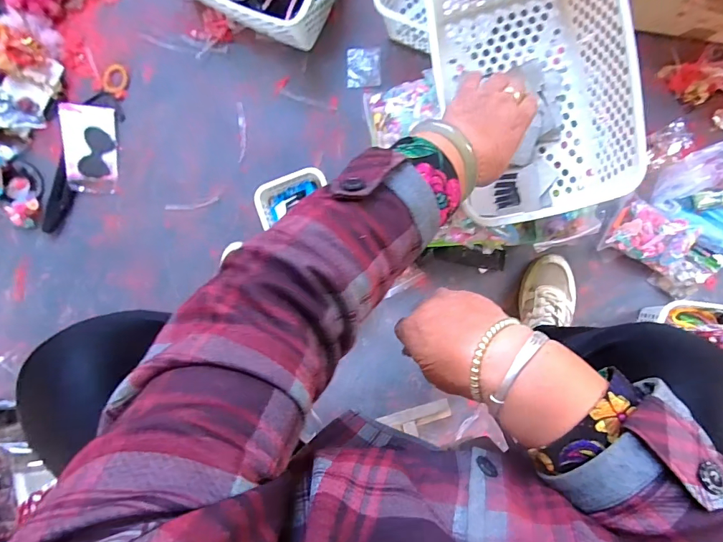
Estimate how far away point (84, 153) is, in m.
0.737
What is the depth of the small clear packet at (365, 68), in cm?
72.4
